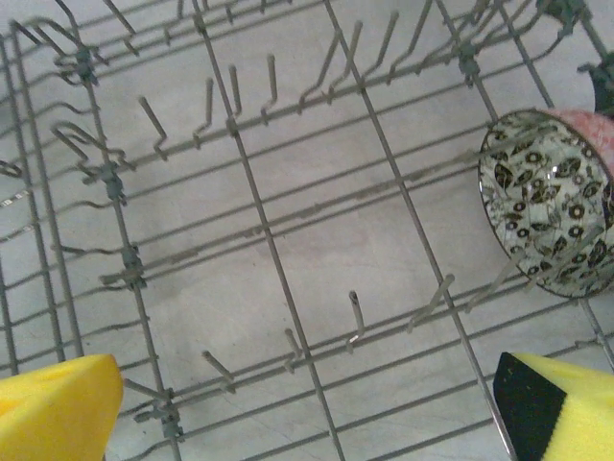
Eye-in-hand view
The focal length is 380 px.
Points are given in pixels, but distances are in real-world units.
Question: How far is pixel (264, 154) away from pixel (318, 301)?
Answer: ~13.8 centimetres

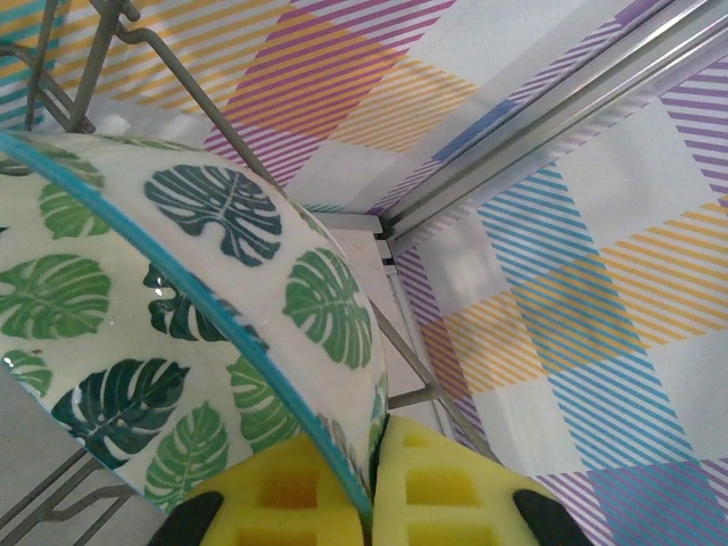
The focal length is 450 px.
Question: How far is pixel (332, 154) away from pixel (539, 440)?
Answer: ~32.5 centimetres

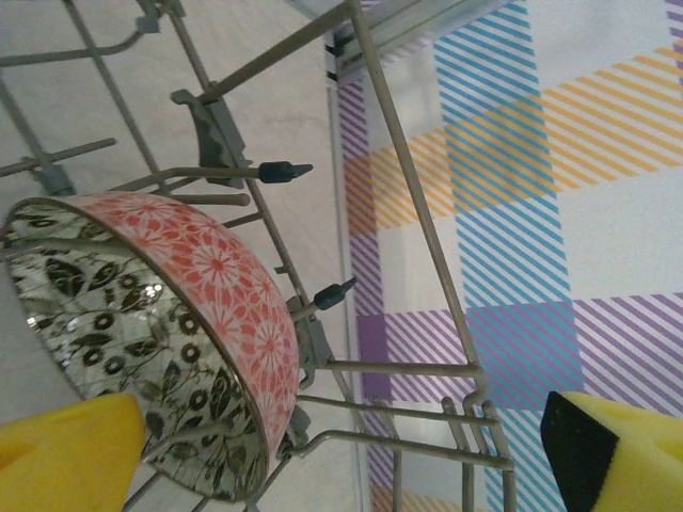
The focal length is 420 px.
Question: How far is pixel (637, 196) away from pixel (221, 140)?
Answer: ~29.7 centimetres

